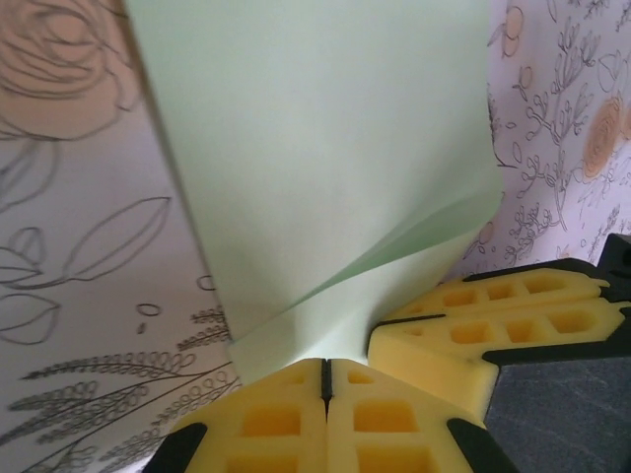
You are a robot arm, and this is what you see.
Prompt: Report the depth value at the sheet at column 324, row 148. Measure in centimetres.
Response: Around 8.7 cm.

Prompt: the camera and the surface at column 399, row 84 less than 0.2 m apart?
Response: Yep

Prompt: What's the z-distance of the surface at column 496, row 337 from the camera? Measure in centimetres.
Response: Approximately 9.5 cm.

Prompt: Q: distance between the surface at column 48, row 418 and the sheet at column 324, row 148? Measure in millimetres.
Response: 75 mm or so.

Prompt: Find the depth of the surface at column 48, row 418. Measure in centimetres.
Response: Around 6.8 cm.

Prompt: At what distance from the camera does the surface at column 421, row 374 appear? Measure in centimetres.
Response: Somewhere near 10.0 cm.

